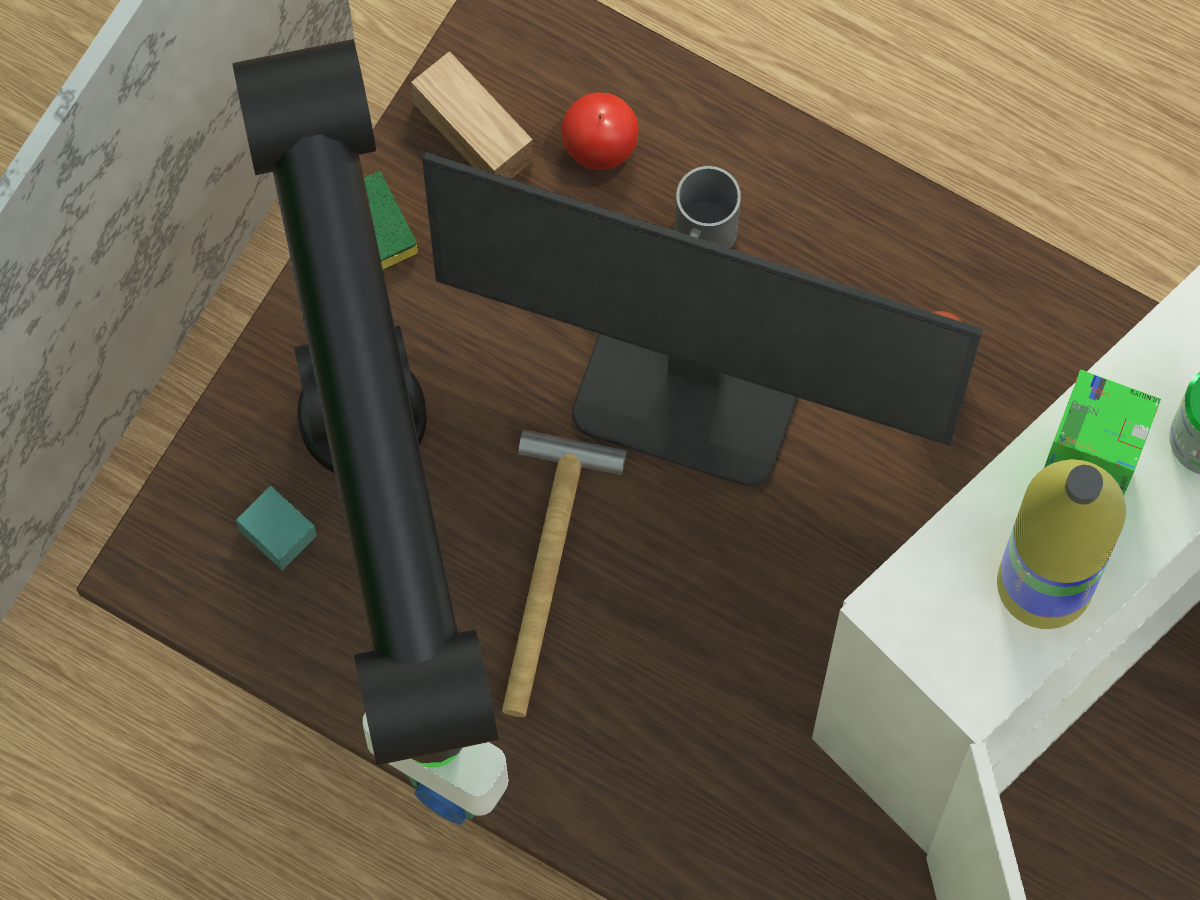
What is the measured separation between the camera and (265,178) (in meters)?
4.880

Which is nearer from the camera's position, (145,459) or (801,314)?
(801,314)

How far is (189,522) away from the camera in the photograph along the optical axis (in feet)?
13.718

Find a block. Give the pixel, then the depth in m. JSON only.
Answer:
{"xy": [471, 118], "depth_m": 4.252}

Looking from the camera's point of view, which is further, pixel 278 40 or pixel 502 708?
pixel 278 40

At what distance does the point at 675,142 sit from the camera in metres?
4.309

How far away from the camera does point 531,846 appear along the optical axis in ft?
13.380

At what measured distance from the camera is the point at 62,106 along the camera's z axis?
407.6 centimetres

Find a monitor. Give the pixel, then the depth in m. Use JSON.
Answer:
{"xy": [694, 326], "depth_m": 4.026}

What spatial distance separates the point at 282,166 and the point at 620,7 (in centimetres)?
154.5

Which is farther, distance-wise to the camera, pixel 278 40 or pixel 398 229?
pixel 278 40

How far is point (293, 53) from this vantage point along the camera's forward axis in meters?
3.580

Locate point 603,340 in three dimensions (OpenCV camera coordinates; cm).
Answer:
(0.4, -11.5, 423.1)

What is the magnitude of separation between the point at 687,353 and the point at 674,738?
1.295 feet

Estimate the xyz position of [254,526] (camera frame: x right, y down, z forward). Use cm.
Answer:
(-35.6, 7.9, 413.8)

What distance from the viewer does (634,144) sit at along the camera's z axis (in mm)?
4261

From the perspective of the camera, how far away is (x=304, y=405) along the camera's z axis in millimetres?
4183

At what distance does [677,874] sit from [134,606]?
627 millimetres

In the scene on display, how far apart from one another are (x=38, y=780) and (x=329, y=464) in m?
0.791
